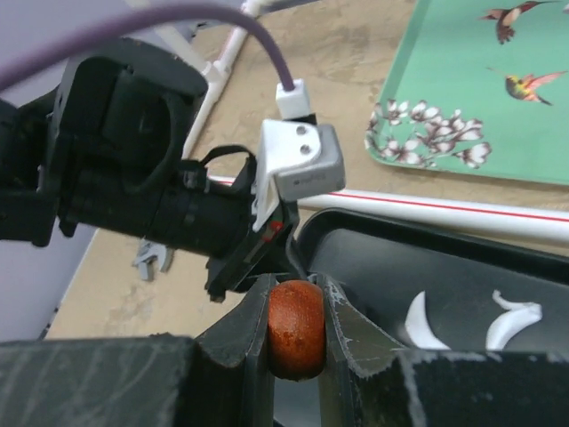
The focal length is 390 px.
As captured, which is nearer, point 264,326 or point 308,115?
point 264,326

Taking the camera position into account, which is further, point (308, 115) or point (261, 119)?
point (261, 119)

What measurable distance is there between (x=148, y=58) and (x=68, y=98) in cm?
4.5

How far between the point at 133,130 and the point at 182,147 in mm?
28

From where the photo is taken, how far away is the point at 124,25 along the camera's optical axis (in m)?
0.151

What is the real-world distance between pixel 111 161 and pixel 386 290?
268 millimetres

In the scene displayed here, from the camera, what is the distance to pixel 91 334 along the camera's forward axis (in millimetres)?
611

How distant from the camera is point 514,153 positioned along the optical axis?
0.353 meters

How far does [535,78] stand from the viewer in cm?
37.0

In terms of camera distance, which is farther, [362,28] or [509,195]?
[362,28]

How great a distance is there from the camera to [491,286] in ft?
1.054

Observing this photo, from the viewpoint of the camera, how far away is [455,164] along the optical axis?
38.2cm

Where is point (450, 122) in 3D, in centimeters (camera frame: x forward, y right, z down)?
(40.4, 17.7, -9.7)

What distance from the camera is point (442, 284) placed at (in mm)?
345

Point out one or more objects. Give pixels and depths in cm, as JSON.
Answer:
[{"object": "rounded red-brown wooden handle", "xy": [296, 330], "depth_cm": 10.7}, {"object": "small wrench", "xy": [152, 258], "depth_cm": 58.5}]

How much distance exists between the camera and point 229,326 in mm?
101

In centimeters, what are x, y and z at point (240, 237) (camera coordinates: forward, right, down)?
(26.8, -3.0, 1.6)

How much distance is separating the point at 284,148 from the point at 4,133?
15.2 centimetres
